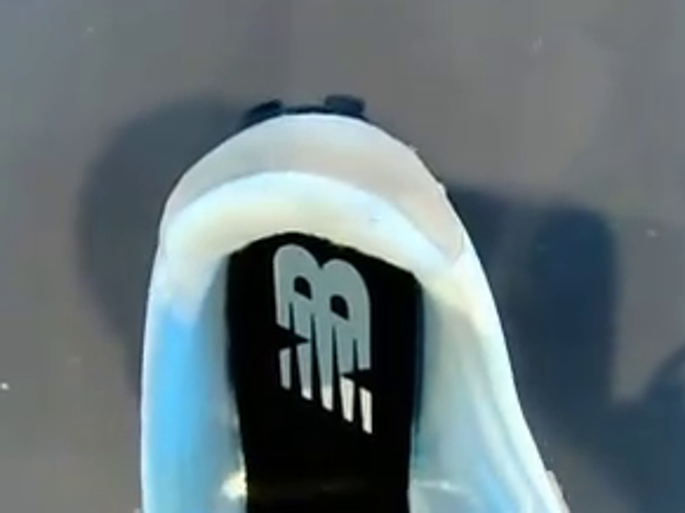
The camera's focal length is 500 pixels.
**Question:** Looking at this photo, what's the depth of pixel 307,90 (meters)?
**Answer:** Around 0.191 m

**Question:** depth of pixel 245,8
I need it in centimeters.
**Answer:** Around 19.1 cm

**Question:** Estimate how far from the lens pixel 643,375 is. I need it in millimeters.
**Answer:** Around 191 mm

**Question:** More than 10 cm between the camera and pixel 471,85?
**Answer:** Yes

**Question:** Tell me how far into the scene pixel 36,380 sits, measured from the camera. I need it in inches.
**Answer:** Around 7.5 in

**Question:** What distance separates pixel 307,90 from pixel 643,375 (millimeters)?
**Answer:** Around 189 mm

